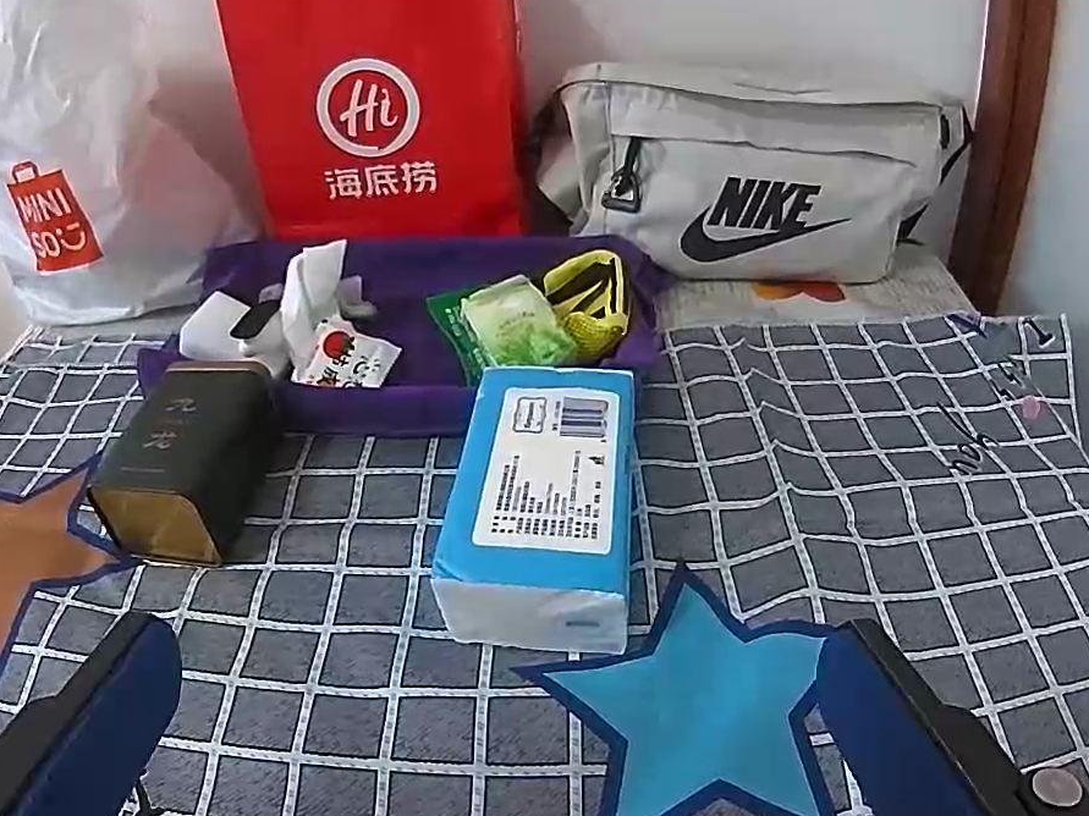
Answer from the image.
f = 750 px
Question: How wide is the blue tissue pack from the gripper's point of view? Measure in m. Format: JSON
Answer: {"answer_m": 0.089}

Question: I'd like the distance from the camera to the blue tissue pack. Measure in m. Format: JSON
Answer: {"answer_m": 0.333}

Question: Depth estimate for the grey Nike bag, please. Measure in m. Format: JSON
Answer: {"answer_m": 0.562}

